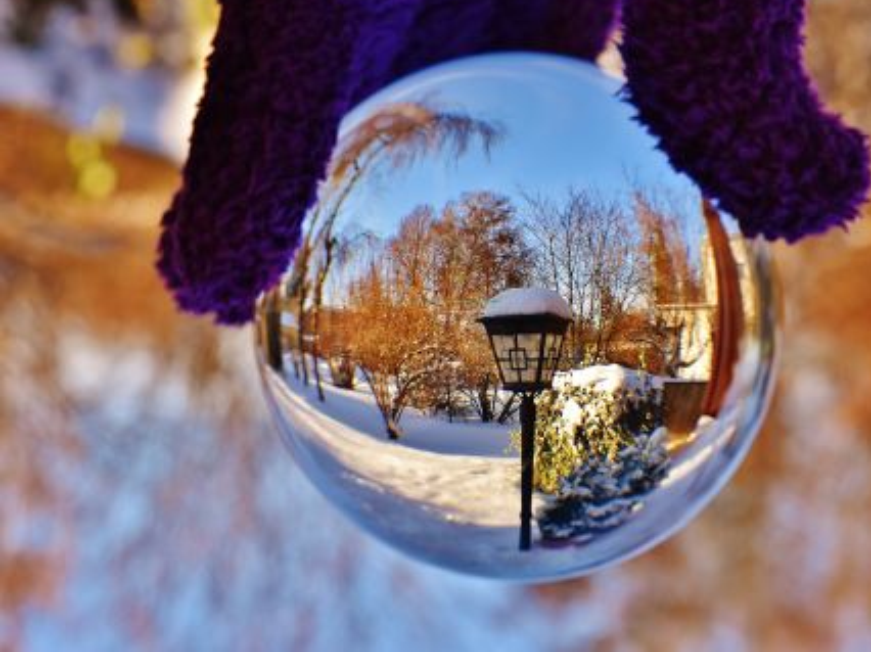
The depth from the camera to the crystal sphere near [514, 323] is 20.5 cm.
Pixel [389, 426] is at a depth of 21.3 cm.
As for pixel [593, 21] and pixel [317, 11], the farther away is pixel [593, 21].
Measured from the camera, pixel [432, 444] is 21.2 cm away.
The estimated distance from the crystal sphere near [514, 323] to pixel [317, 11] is 6.2 cm.
